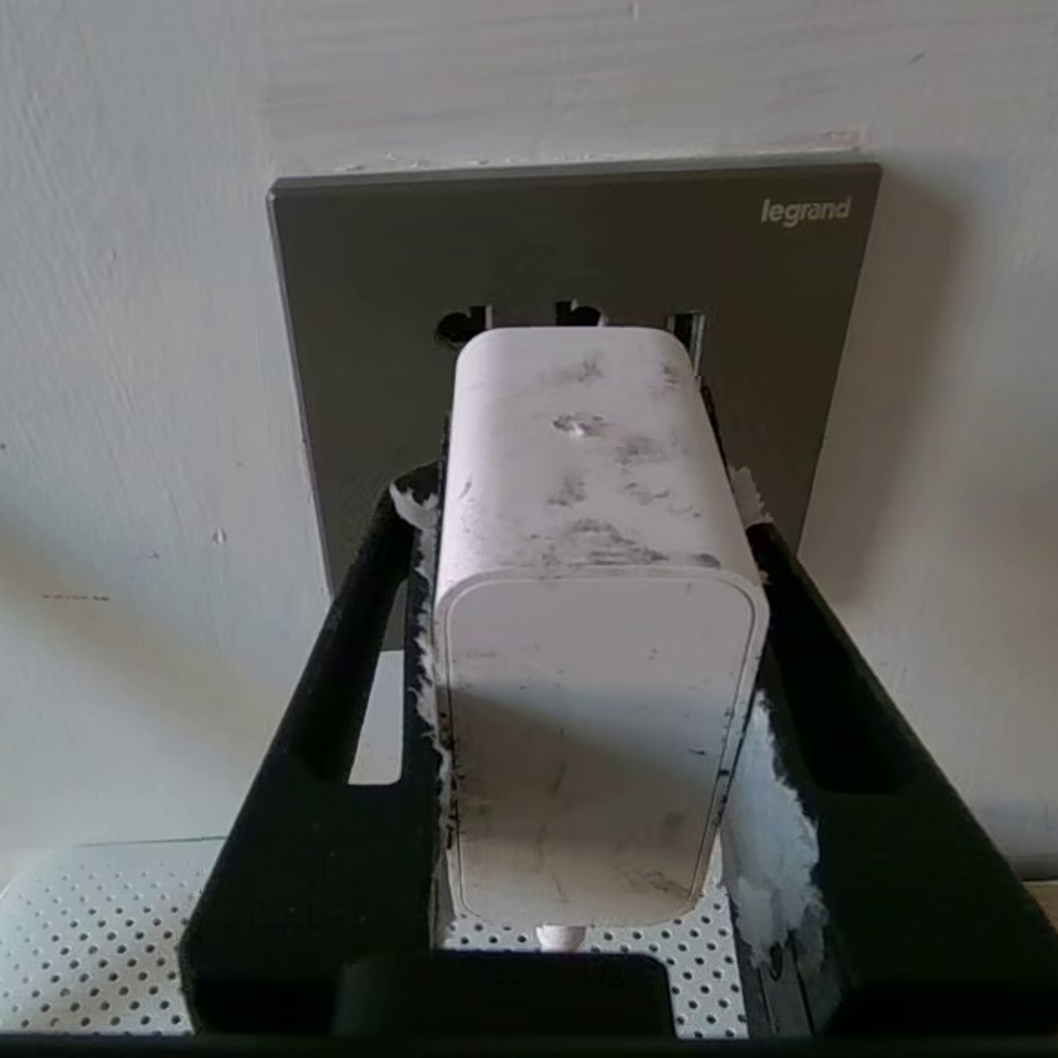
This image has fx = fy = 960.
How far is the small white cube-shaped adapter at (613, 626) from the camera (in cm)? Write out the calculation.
Actual size ≈ 3.0 cm
Opposite edges: (434, 626), (766, 626)
Size in pixels = 766 − 434 = 332 px
Depth = focal length × actual size ÷ size in pixels = 960 × 3.0 ÷ 332 = 8.7 cm
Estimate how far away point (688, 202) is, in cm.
13.4
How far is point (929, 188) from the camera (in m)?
0.143
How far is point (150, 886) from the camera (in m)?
0.220
